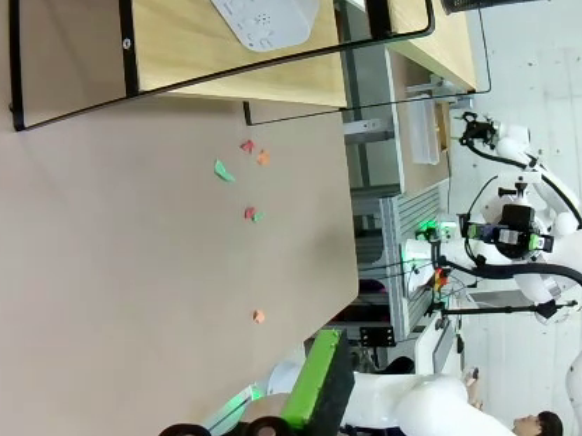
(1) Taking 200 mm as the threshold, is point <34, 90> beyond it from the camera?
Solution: yes
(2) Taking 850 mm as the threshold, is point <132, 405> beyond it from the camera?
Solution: no
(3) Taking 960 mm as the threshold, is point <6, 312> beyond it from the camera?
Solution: no
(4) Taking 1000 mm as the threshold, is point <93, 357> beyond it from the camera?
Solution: no
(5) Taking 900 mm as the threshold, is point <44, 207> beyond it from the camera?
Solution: no
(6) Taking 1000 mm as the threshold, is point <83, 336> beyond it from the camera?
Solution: no
